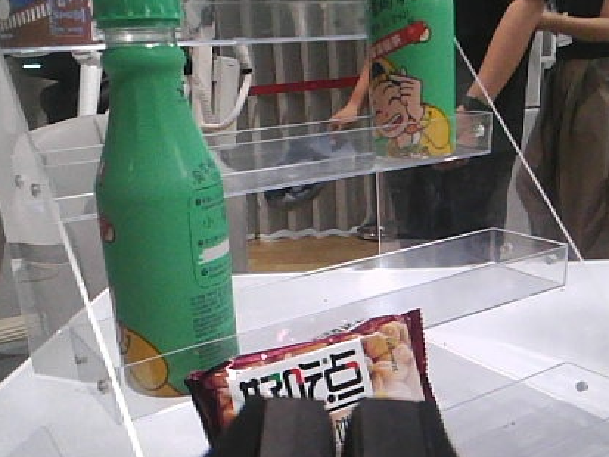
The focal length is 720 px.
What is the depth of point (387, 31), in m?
0.528
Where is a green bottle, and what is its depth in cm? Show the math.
Position in the image: (158, 186)
Edges: (98, 198), (221, 184)
Size in pixels = √((221 - 98)² + (198 - 184)²) = 124 px
Actual size ≈ 6.2 cm
Depth = focal length × actual size / size in pixels = 720 × 6.2 / 124 = 36.0 cm
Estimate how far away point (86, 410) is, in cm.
60.7
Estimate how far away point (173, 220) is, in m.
0.362
